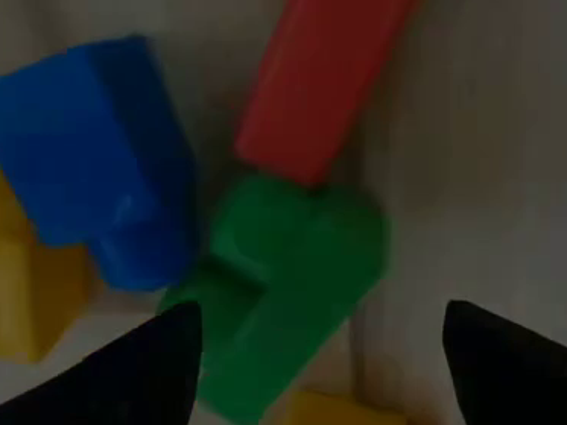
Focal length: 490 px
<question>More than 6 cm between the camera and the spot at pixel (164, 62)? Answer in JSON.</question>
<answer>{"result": true}</answer>
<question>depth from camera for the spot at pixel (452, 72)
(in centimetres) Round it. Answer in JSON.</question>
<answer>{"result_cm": 12}</answer>
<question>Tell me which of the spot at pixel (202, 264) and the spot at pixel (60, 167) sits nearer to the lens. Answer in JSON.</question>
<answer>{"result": "spot at pixel (60, 167)"}</answer>
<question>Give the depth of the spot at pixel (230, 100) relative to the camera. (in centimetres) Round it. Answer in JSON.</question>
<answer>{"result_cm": 13}</answer>
